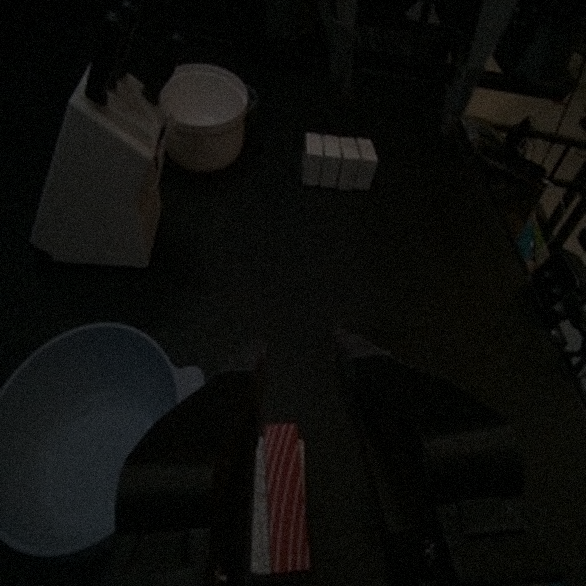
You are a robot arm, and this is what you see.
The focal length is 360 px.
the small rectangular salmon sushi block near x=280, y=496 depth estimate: 0.250 m
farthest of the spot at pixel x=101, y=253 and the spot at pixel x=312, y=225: the spot at pixel x=312, y=225
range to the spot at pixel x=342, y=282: 0.387 m
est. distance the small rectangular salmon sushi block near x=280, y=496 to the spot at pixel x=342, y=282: 0.189 m
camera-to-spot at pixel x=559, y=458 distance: 0.317 m
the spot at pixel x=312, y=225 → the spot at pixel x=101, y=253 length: 0.226 m
